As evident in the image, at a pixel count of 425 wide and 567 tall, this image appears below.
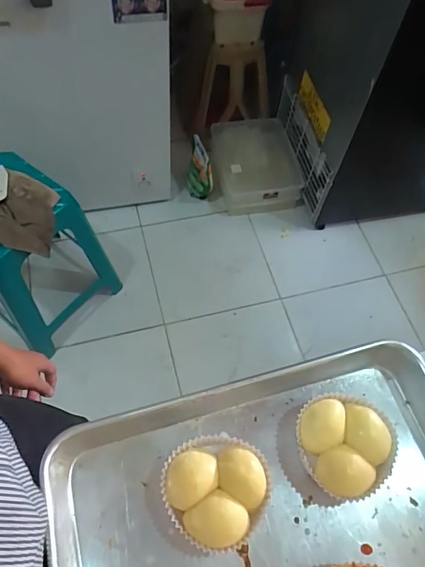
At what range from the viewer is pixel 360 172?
4.409ft

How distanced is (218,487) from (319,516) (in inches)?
4.35

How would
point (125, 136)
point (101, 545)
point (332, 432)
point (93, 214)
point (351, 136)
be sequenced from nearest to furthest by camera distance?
1. point (101, 545)
2. point (332, 432)
3. point (351, 136)
4. point (125, 136)
5. point (93, 214)

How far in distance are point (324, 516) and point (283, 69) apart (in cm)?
148.4

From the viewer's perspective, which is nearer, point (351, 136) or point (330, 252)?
point (351, 136)

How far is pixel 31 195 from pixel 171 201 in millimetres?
629

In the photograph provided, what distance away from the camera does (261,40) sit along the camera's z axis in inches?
55.78

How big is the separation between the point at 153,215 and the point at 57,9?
741mm

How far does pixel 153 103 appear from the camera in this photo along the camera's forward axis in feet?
4.08

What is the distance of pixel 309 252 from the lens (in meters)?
1.55

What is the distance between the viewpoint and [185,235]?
157.4 cm

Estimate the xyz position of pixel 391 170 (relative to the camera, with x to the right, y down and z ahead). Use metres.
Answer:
(0.556, -0.351, 1.350)

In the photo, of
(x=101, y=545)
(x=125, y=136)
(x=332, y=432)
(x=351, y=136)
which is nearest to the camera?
(x=101, y=545)

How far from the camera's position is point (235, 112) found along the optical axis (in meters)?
1.62

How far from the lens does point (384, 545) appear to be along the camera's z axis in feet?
1.40

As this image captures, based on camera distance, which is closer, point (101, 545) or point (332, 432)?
point (101, 545)

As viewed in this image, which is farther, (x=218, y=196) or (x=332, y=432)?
(x=218, y=196)

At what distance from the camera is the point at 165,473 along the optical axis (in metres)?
0.42

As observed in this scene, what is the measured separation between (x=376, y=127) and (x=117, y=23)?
70.8 cm

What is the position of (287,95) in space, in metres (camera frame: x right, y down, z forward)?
(0.275, -0.688, 1.592)

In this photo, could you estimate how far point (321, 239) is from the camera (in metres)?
1.54

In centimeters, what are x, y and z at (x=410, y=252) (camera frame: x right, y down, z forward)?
(67.0, -10.5, 147.0)

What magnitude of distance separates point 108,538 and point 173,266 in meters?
1.20
